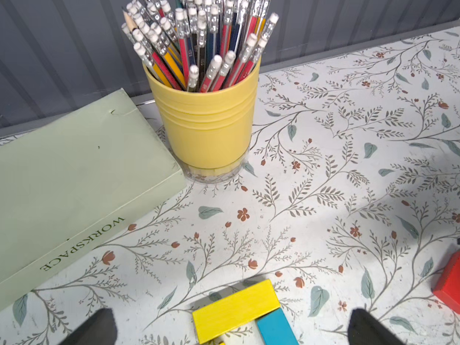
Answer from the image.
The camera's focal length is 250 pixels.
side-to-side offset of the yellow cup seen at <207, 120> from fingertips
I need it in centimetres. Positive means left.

2.2

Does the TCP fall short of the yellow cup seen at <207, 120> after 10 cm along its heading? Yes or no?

Yes.

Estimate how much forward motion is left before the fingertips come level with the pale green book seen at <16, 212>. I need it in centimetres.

17.6

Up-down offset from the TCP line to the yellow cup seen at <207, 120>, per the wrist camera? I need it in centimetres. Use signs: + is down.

-2.6

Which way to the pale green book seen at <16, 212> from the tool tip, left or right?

left

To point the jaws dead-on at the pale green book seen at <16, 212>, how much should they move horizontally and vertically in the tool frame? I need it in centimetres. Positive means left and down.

[24.5, 7.4]

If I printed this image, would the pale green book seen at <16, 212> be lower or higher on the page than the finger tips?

Higher.

